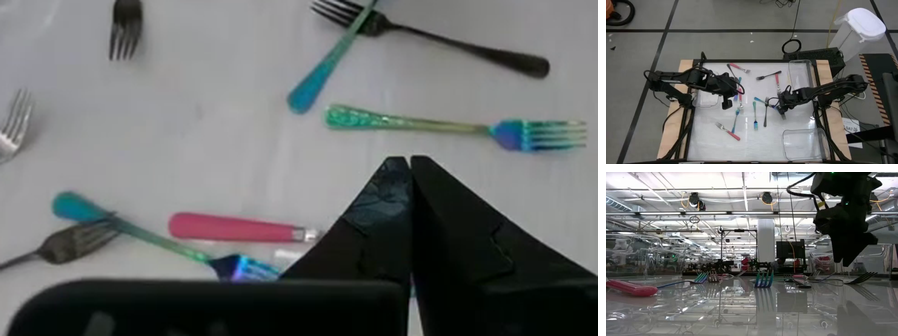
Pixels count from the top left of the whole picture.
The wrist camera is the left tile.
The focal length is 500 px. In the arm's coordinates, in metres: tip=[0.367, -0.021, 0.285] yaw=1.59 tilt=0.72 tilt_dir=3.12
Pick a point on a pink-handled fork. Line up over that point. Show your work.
Pink-handled fork: pixel (237, 229)
Spot straight below the gripper: (357, 260)
Gap right in the image ~ -0.091 m
Gap up in the image ~ 0.023 m
Image right, in the arm's axes = (cos(yaw), sin(yaw)) = (cos(1.59), sin(1.59)) = (-0.019, 1.000)
Image up, in the arm's axes = (-sin(yaw), cos(yaw)) = (-1.000, -0.019)
Move = gap right * image right + gap up * image up = -0.091 * (-0.019, 1.000) + 0.023 * (-1.000, -0.019) = (-0.021, -0.091) m
Goal = tip + move = (0.367, -0.021) + (-0.021, -0.091) = (0.346, -0.112) m
Length of the move = sqrt((-0.021)**2 + (-0.091)**2) = 0.093 m
Already lined up (within 0.02 m)? 0.093 >= 0.02, so no
